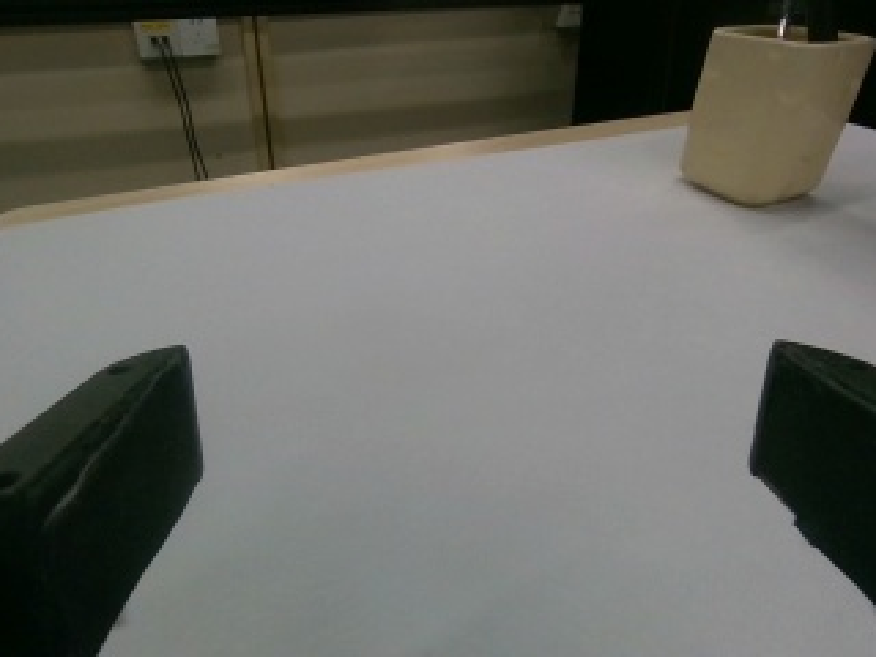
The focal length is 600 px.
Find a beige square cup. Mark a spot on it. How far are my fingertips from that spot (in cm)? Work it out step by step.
Where the fingertips would meet: at (467, 368), depth ≈ 11.4 cm
Beige square cup: at (776, 83), depth ≈ 37.9 cm
Ahead = object depth - fingertip depth = 37.9 - 11.4 = 26.5 cm
Right of the fingertips ≈ 22.1 cm
Down from the fingertips ≈ -16.6 cm
Total distance = sqrt(ahead^2 + right^2 + down^2) = sqrt(26.5^2 + 22.1^2 + (-16.6)^2) = 38.3 cm
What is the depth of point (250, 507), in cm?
20.8
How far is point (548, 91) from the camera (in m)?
1.842
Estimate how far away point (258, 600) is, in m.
0.180
